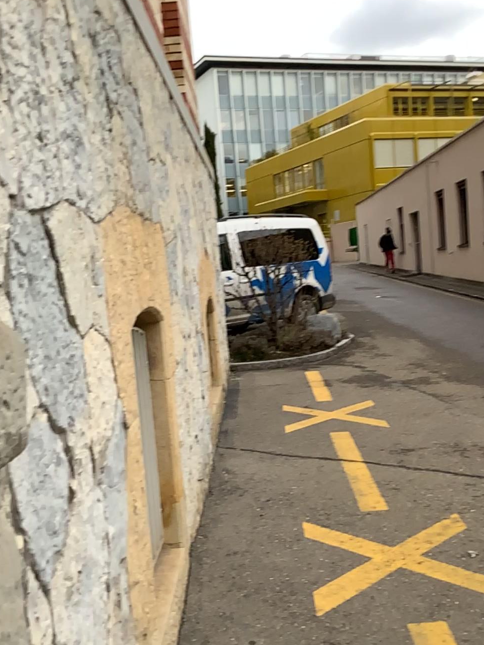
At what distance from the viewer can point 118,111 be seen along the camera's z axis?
2652 mm

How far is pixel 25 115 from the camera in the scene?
1.45m

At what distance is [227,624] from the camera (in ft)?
9.86

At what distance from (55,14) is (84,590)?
131 cm

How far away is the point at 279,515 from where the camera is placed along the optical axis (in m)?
4.18

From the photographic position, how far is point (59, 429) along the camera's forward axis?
1527 millimetres

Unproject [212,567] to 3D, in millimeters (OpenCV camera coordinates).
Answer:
(-131, 1088, 3524)

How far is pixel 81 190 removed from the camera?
1868 mm

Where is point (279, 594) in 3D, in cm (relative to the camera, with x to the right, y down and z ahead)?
(15, 111, 323)

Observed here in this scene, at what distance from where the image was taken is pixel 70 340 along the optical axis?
5.49 feet

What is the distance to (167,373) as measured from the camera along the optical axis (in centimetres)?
329

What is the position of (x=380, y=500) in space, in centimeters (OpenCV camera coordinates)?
(75, 96, 428)

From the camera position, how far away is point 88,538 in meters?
1.85
